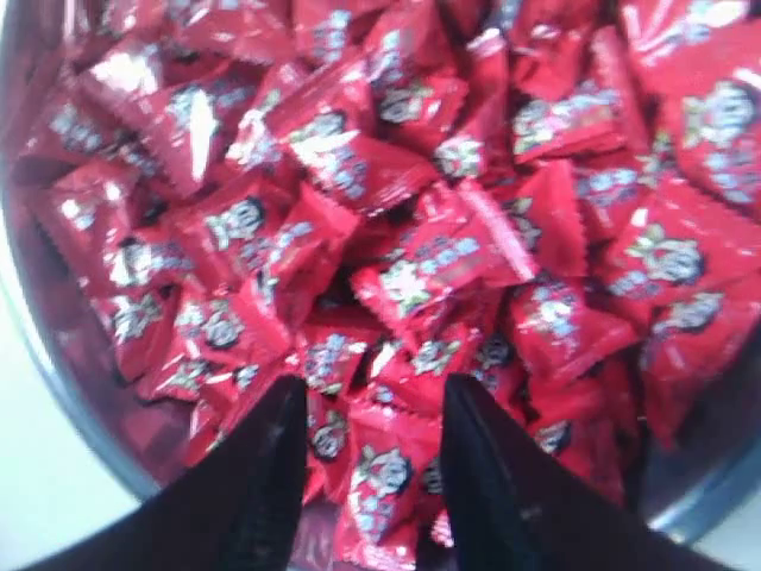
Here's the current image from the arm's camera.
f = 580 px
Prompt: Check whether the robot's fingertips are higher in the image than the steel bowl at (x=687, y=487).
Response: Yes

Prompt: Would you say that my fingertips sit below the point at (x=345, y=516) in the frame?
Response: No

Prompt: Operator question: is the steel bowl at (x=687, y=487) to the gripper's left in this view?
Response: No

